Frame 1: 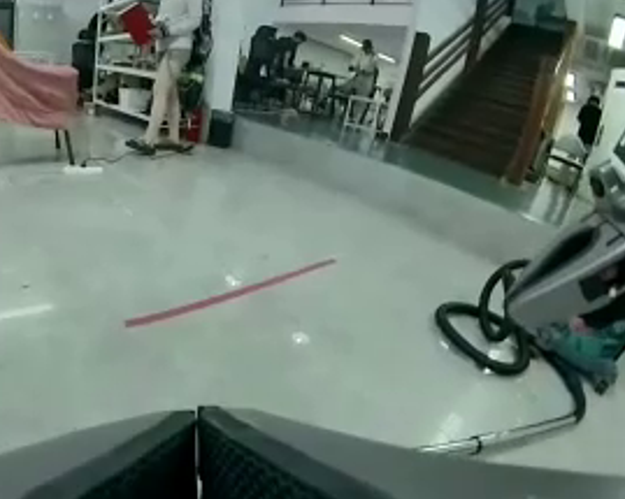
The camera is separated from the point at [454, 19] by 4.35 m.
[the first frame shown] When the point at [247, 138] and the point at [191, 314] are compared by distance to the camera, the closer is the point at [191, 314].
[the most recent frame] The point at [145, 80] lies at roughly 3.47 m from the camera.
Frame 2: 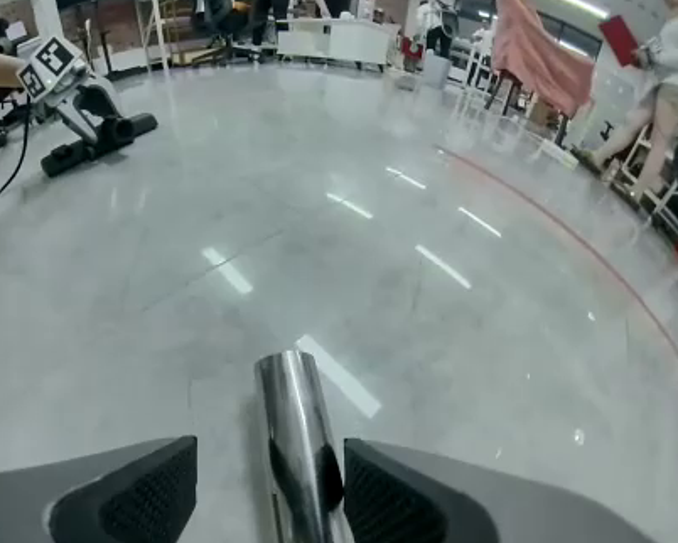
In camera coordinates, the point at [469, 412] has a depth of 0.15 m.
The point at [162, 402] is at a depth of 0.11 m.
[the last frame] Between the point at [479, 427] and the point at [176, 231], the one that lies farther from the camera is the point at [176, 231].
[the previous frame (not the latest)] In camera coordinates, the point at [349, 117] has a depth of 4.68 m.
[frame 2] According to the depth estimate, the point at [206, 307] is 0.16 m from the camera.
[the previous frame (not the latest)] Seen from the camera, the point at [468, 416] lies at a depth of 0.87 m.
